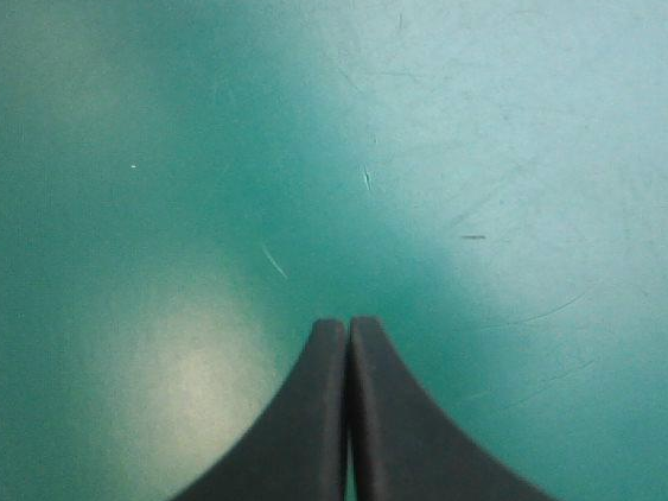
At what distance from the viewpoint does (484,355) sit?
0.230 m

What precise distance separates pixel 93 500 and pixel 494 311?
18.0 cm

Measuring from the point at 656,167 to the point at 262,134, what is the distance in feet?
0.515

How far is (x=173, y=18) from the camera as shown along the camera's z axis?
25.6 centimetres

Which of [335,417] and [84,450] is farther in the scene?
[84,450]

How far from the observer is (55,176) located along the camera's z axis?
0.262 meters

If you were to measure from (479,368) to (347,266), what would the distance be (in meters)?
0.065

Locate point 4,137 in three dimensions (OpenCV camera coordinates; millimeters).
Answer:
(-149, -52, 267)

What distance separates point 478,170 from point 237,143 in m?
0.102

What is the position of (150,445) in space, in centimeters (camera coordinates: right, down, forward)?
(-7.5, 7.9, 25.0)

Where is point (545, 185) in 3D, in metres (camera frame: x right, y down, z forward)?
(0.083, -0.026, 0.229)

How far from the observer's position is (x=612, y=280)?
0.224 meters

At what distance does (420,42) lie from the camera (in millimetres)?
239

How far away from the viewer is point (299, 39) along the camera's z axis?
0.247 m

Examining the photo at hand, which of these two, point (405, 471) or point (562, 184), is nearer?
point (405, 471)

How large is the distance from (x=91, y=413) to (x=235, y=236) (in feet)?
0.311

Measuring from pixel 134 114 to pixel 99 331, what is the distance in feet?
0.312

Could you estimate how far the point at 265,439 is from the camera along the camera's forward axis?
0.254ft

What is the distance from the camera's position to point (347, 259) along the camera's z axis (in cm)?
24.0

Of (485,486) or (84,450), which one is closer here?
(485,486)

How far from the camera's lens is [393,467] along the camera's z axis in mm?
70
